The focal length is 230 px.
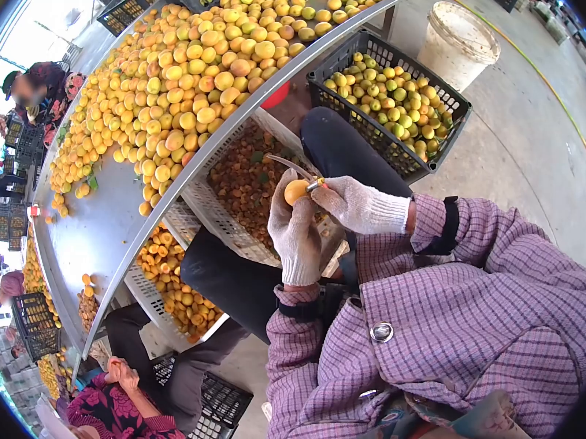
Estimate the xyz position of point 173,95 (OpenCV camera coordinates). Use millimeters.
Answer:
(-295, -303, 437)

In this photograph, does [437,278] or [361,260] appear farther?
[361,260]

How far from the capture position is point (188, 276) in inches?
17.03

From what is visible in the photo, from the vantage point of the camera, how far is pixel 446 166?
0.727 m

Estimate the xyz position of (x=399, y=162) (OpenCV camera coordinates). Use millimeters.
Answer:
(354, -186, 673)

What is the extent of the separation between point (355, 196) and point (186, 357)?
64.8 cm

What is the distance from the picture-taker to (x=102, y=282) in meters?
0.555

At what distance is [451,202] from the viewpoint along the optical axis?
0.870ft

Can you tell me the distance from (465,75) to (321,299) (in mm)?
920

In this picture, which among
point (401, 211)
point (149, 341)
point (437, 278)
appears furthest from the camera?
point (149, 341)

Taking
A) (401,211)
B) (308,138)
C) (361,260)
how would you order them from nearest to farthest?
(401,211), (361,260), (308,138)

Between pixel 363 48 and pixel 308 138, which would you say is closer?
pixel 308 138

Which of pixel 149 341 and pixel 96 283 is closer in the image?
pixel 96 283

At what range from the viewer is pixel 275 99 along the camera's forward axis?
0.851m

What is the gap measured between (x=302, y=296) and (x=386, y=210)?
0.179 m

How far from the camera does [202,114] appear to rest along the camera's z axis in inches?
16.40

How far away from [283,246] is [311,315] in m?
0.129

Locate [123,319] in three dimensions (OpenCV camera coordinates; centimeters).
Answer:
(-61.3, 37.3, 58.7)

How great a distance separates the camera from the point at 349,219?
28.2 centimetres

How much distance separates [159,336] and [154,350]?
12.6 cm

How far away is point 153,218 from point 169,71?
1.190ft

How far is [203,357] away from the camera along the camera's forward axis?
0.552 metres

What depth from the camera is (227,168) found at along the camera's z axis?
84.2cm
